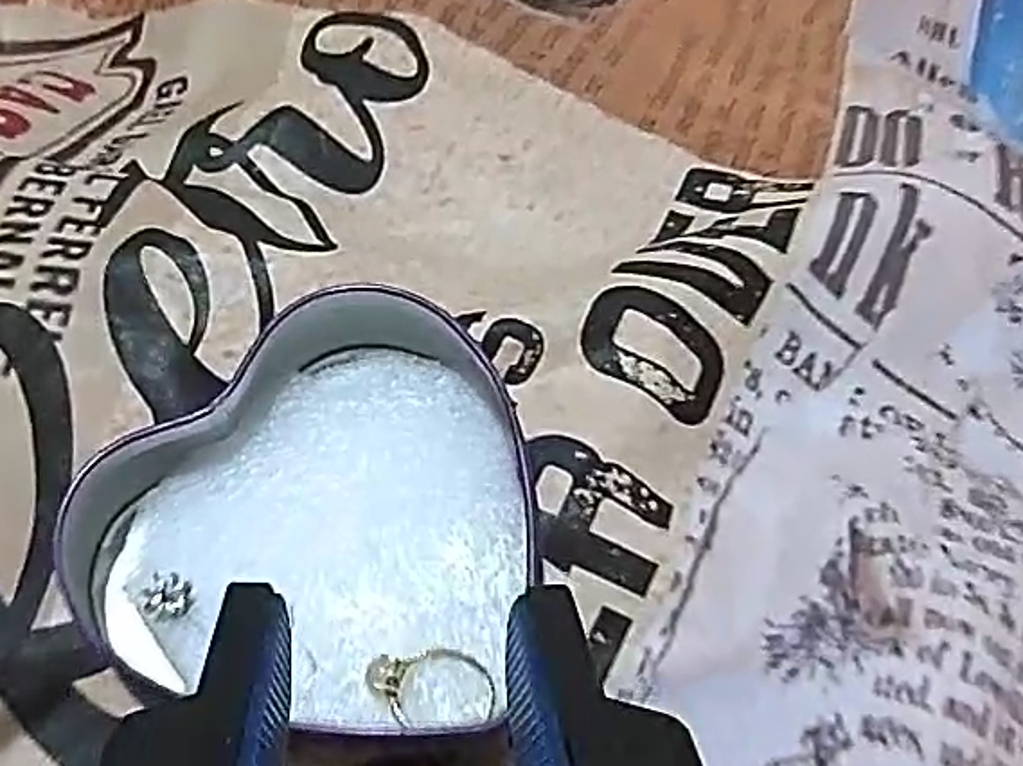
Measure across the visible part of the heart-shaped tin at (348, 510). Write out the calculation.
Physical span ≈ 9.3 cm
Endpoints: (100, 451), (537, 556)
Apparent span = √((537 − 100)² + (556 − 451)²) = 449 px
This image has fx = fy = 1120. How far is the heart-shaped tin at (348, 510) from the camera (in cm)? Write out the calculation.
Distance from the camera = focal length × physical span / apparent span = 1120 × 9.3 / 449 = 23.2 cm
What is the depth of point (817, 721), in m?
0.203
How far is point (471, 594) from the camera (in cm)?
21.9
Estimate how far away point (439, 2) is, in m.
0.378
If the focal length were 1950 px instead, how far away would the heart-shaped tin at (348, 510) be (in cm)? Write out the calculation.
Distance from the camera = focal length × physical span / apparent span = 1950 × 9.3 / 449 = 40.4 cm
